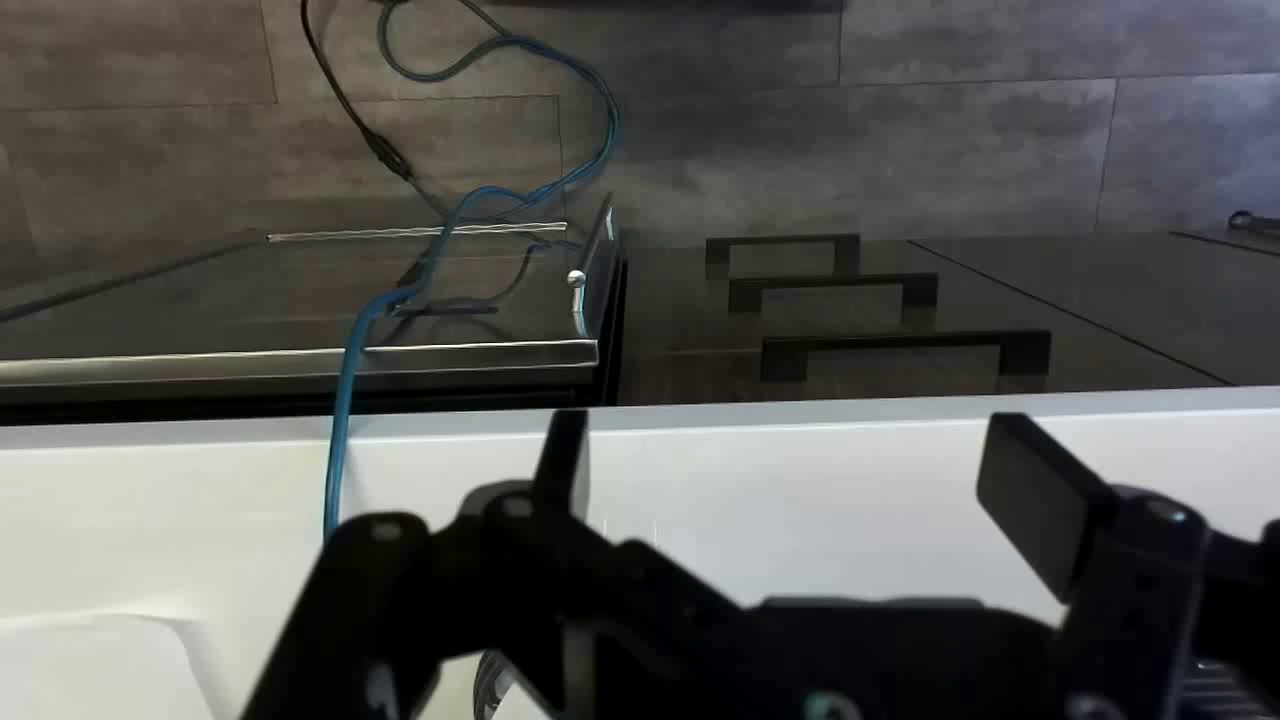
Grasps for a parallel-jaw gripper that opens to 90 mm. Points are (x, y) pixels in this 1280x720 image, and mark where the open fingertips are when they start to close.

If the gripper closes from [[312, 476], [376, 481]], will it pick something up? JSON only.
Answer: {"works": true}

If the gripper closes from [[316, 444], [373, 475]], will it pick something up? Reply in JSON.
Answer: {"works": true}

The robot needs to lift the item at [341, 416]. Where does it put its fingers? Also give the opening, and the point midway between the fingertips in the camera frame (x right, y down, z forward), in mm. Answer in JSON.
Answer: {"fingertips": [[319, 455], [369, 458]], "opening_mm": 29, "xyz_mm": [-177, 55, 432]}

